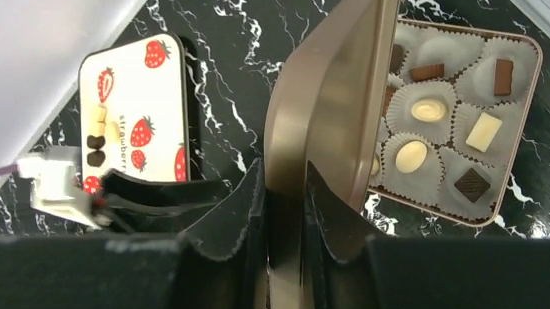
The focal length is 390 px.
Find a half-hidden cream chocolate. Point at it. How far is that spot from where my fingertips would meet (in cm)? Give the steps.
Where the fingertips would meet: at (284, 167), depth ≈ 14.9 cm
Half-hidden cream chocolate: at (412, 154), depth ≈ 43.0 cm
Ahead = object depth − fingertip depth = 43.0 − 14.9 = 28.1 cm
Right of the fingertips ≈ 13.7 cm
Down from the fingertips ≈ 2.2 cm
Straight-line distance = √(ahead² + right² + down²) = √(28.1² + 13.7² + 2.2²) = 31.3 cm
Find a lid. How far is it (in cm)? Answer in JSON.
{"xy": [308, 111], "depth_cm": 10.3}
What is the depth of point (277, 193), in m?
0.111
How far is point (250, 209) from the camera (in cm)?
9.3
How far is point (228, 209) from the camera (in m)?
0.093
